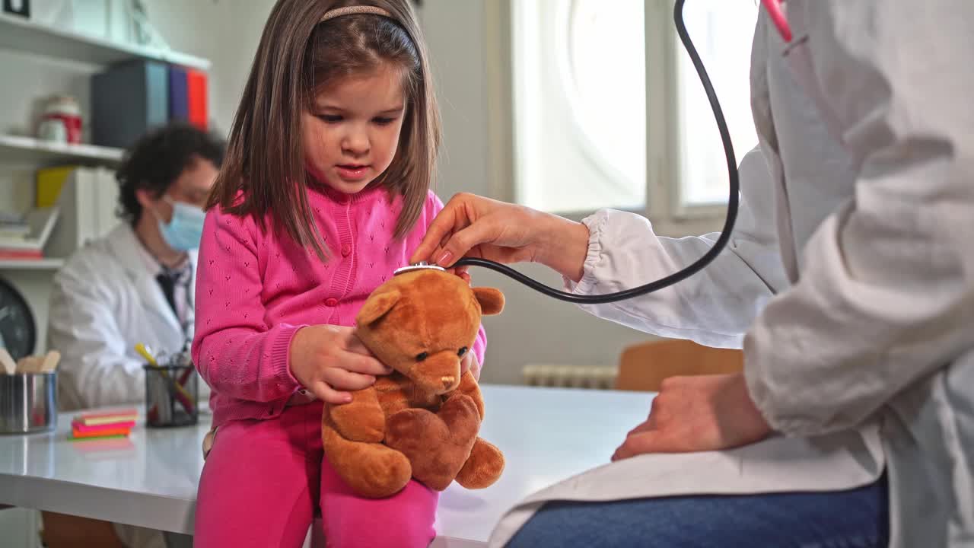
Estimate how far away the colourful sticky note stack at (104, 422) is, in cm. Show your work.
Endpoints: (70, 425), (137, 421)
True size ≈ 11.5 cm
Size in pixels = √((137 - 70)² + (425 - 421)²) = 67 px
Focal length ≈ 770 px
Distance from the camera = focal length × true size / size in pixels = 770 × 11.5 / 67 = 132.2 cm
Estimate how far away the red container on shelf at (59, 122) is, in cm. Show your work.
Endpoints: (59, 95), (59, 142)
True size ≈ 17.1 cm
Size in pixels = 142 - 95 = 47 px
Distance from the camera = focal length × true size / size in pixels = 770 × 17.1 / 47 = 280.1 cm
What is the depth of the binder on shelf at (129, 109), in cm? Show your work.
Endpoints: (127, 60), (127, 149)
True size ≈ 33.9 cm
Size in pixels = 149 - 60 = 89 px
Distance from the camera = focal length × true size / size in pixels = 770 × 33.9 / 89 = 293.3 cm
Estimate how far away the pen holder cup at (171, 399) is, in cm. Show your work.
Endpoints: (171, 364), (171, 427)
True size ≈ 11.6 cm
Size in pixels = 427 - 364 = 63 px
Distance from the camera = focal length × true size / size in pixels = 770 × 11.6 / 63 = 141.8 cm
